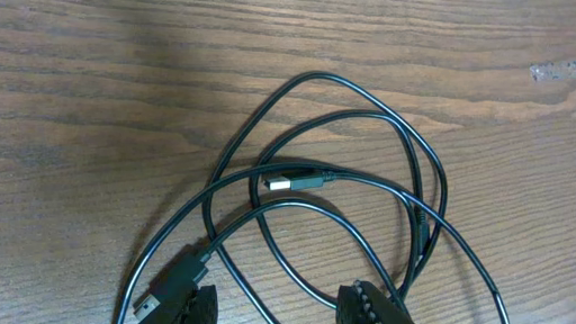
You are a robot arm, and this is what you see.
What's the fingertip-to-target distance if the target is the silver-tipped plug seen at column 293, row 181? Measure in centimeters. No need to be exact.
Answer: It's 12 cm.
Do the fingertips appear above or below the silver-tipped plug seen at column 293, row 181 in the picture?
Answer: In the picture, the fingertips are below the silver-tipped plug seen at column 293, row 181.
